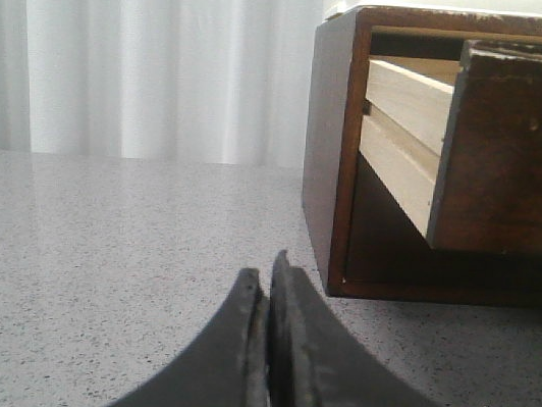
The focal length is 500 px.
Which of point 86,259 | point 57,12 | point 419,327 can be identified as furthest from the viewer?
point 57,12

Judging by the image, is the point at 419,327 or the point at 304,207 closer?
the point at 419,327

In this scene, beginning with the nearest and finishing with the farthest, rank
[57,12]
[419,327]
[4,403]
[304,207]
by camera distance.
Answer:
[4,403] → [419,327] → [304,207] → [57,12]

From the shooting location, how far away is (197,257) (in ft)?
1.45

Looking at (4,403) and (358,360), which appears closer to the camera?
(358,360)

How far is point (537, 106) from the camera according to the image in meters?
0.18

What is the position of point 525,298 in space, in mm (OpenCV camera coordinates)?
(194, 72, 386)

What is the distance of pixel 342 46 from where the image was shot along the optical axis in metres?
0.37

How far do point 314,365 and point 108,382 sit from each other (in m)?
0.23

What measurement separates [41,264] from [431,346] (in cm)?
30.5

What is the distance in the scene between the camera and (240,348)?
83 millimetres

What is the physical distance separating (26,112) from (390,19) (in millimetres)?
648

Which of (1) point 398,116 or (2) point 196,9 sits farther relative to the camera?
(2) point 196,9

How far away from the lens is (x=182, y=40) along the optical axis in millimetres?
740

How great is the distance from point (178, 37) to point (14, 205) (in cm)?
34.2

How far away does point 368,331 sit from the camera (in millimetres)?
343

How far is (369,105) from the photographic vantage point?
0.34 meters

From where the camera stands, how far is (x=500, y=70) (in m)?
0.18

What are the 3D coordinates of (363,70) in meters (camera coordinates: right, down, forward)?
(0.062, -0.090, 0.336)

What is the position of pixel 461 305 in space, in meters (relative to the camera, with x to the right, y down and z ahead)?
(0.145, 0.078, 0.386)

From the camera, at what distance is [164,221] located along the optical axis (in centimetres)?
52.8

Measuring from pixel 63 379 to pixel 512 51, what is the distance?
0.875 feet

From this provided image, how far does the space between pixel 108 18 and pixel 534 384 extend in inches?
27.28
